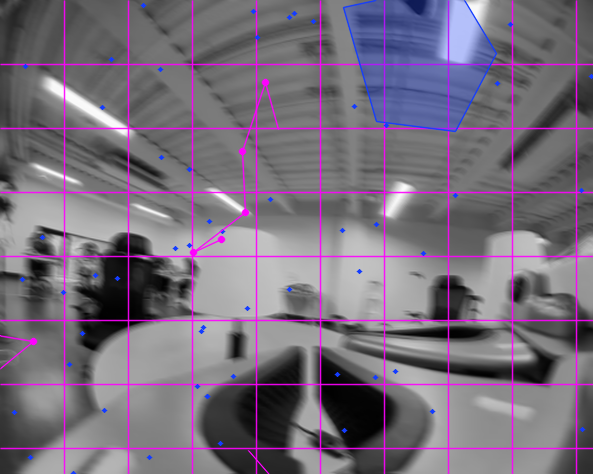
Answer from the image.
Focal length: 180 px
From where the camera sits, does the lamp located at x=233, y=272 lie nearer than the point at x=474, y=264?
Yes
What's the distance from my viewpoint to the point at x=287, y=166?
3.34 m or so.
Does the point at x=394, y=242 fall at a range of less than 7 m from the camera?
Yes
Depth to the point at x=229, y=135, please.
Approximately 2.31 m.
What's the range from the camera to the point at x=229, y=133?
The point at x=229, y=133 sits about 2.30 m away.
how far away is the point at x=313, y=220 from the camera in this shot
The camera is 4.57 m from the point at x=313, y=220.
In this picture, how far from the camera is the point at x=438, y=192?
It's roughly 3.09 m from the lens.
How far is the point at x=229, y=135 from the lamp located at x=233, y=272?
~2.61 m
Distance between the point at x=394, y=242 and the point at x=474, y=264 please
My estimate is 2.13 m.
